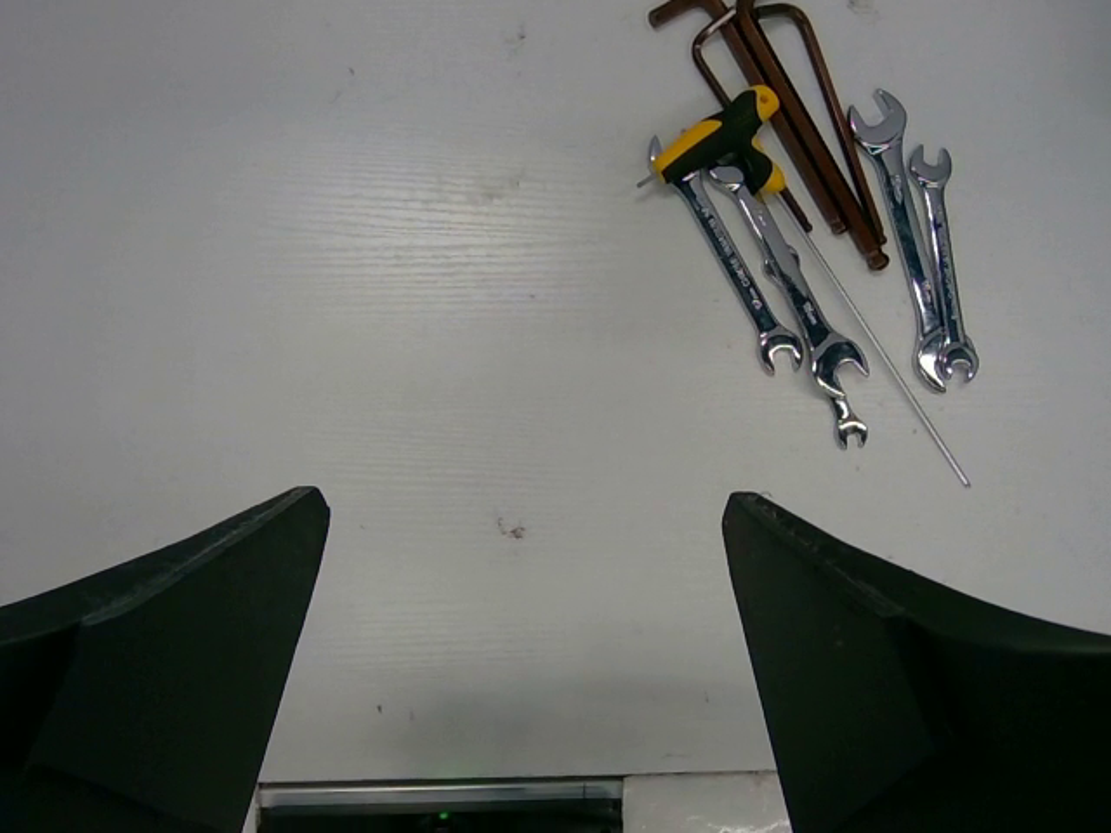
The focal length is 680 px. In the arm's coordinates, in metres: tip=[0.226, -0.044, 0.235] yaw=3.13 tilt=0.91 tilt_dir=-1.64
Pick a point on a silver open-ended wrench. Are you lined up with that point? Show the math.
Silver open-ended wrench: at (830, 351)
Spot straight below the gripper: (510, 468)
Gap right in the picture: about 0.175 m
Gap up in the picture: about 0.065 m
Picture right, in the arm's axes = (cos(yaw), sin(yaw)) = (cos(3.13), sin(3.13)) = (-1.000, 0.012)
Picture up, in the arm's axes = (-sin(yaw), cos(yaw)) = (-0.012, -1.000)
Move = gap right * picture right + gap up * picture up = 0.175 * (-1.000, 0.012) + 0.065 * (-0.012, -1.000) = (-0.176, -0.063) m
Target = tip + move = (0.226, -0.044) + (-0.176, -0.063) = (0.050, -0.107) m
Distance to move = sqrt((-0.176)^2 + (-0.063)^2) = 0.187 m
Lined up (within 0.02 m)? 0.187 >= 0.02, so no
